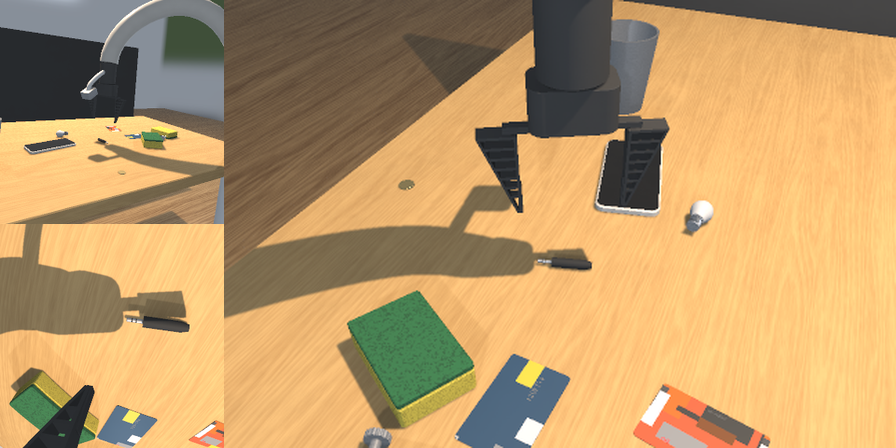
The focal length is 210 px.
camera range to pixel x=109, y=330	19 cm
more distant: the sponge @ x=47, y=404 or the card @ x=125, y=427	The card
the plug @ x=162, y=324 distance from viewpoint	16 cm
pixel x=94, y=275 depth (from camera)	16 cm
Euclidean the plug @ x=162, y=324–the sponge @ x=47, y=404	15 cm
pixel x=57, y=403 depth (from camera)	22 cm
